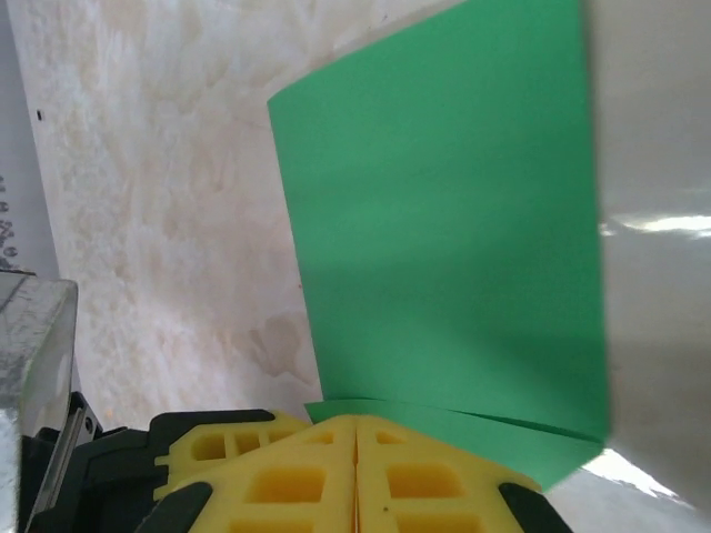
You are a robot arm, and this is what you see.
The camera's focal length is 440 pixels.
Report the depth value at pixel x=402, y=188. Use cm. No need to be exact.
12 centimetres
Which is nearer to us in this shot, pixel x=679, y=255 or pixel x=496, y=288?
Pixel x=679, y=255
Could you check if pixel x=419, y=191 is closer to the camera than 5.2 centimetres? Answer yes or no.
No
How far does pixel x=426, y=385 lie from the point of view of this shot? Use cm. No need to be exact.
12 centimetres
What's the z-distance of pixel x=281, y=455 from the camera? Use cm. No need to be exact.
7 centimetres
does pixel x=478, y=344 exceed 20 centimetres in distance from the camera
Answer yes or no.
No
distance from pixel x=679, y=255 to pixel x=402, y=188? Use cm. No need to be exact.
6 centimetres
